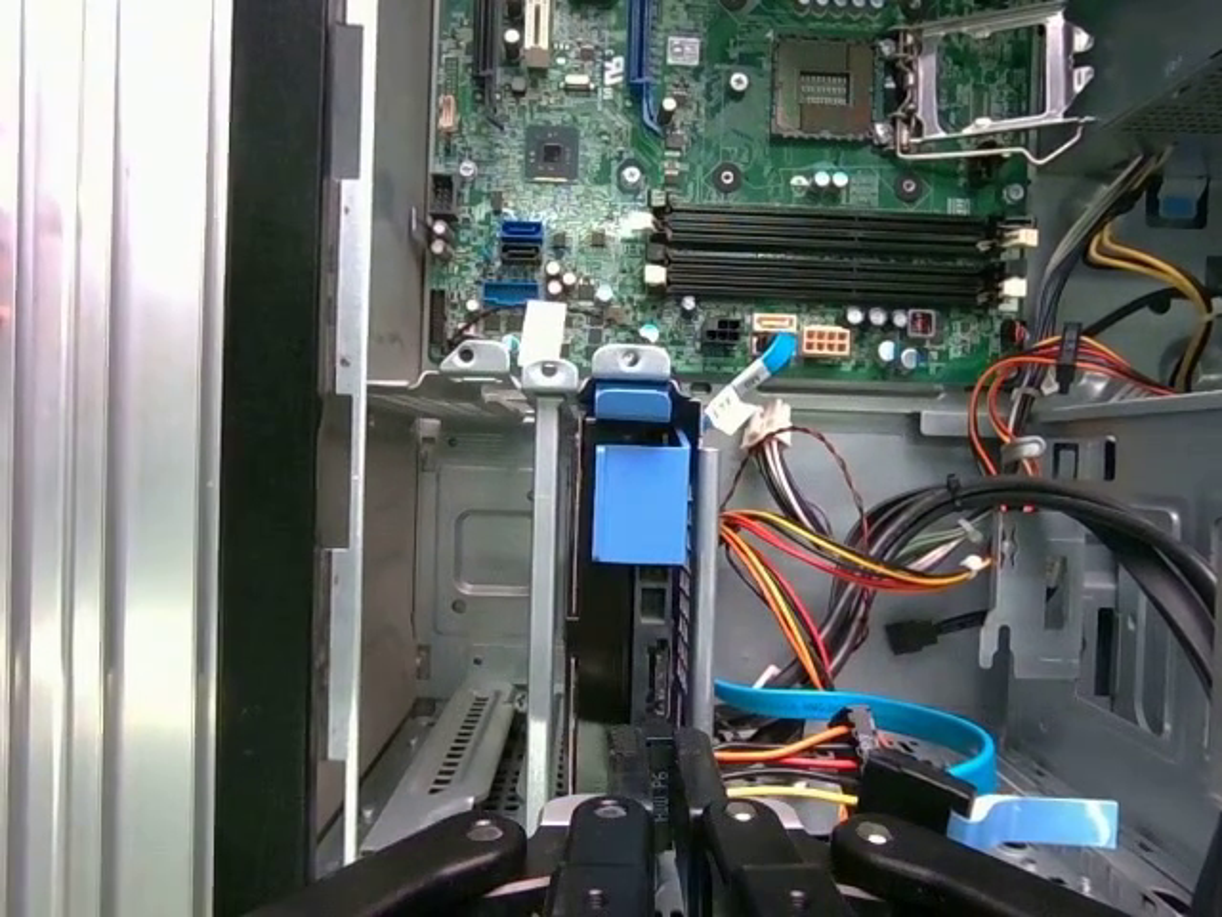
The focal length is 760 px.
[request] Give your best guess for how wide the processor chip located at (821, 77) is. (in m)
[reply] 0.042
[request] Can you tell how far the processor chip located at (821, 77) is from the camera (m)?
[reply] 0.306
